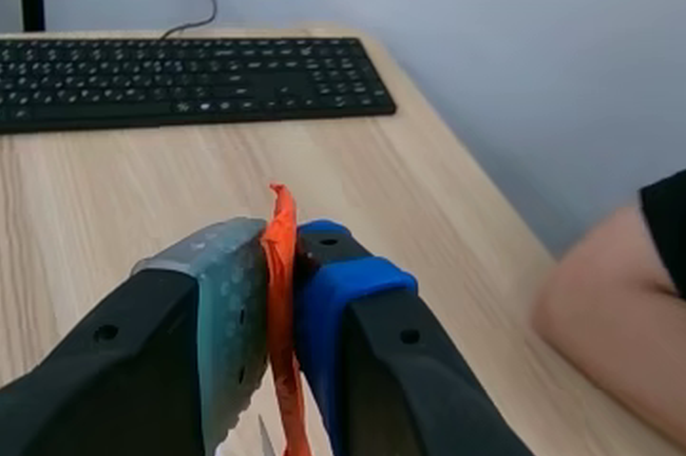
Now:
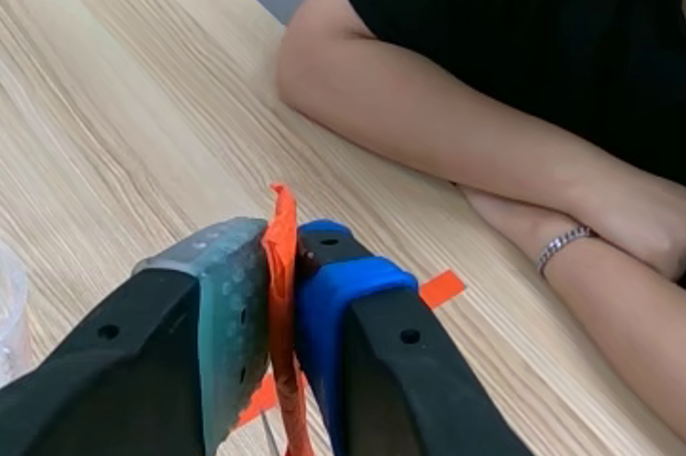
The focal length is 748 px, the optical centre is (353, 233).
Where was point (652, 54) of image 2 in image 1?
out of view
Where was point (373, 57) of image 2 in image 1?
[676, 323]
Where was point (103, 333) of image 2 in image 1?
on the gripper
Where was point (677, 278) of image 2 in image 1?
out of view
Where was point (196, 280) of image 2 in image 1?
on the gripper
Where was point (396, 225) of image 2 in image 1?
out of view
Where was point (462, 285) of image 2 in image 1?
out of view
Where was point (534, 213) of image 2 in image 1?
out of view
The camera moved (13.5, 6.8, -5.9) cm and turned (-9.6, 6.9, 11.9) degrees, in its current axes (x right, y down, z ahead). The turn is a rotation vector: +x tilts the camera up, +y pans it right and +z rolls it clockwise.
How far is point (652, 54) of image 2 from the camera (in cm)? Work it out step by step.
Match in image 1: out of view, so can't triangulate
Estimated depth ≈ 49.3 cm
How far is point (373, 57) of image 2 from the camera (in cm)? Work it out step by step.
Match in image 1: (676, 323)
Lens distortion: small
With the camera's turn undone = (676, 323) rotated by (9.6, -6.9, -11.9) degrees = (573, 140)
Shift in x = 573 − 373 = 200 px
Pixels from centre = 573 − 353 = 220 px
Depth = (focal length × move right − pixels from centre × move ahead) ÷ shift = (748 × 13.5 − 220 × (-5.9)) ÷ 200 = (10098 − (-1298)) ÷ 200 = 11396 ÷ 200 = 57.0 cm
